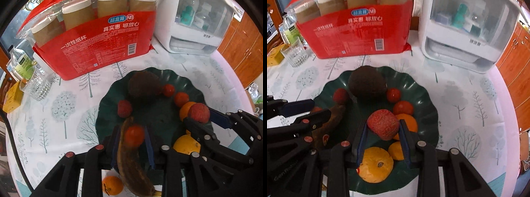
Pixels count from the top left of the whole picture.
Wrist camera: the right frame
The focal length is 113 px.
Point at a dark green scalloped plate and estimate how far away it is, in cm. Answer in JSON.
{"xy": [421, 93], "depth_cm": 20.4}
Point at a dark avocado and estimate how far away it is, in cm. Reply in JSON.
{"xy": [367, 81], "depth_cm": 18.4}
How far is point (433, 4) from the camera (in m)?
0.157
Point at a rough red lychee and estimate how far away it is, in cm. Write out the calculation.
Location: (383, 124)
Edge pixels: (372, 113), (396, 134)
Size in pixels = sqrt((396 - 372)^2 + (134 - 113)^2) = 32 px
Actual size: about 3.1 cm
Depth = focal length * actual size / size in pixels = 113 * 3.1 / 32 = 10.9 cm
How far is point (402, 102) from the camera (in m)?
0.190
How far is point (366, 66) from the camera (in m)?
0.194
